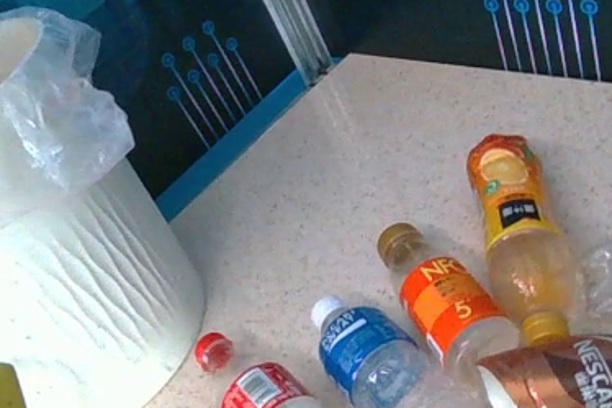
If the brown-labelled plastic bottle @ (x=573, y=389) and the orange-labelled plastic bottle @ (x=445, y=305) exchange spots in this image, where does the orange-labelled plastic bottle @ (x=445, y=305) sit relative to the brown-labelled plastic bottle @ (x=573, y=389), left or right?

right

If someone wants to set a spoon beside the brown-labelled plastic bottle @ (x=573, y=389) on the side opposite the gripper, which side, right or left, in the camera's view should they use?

right

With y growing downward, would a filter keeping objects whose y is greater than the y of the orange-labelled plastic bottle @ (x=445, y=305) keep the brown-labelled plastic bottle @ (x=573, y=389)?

yes

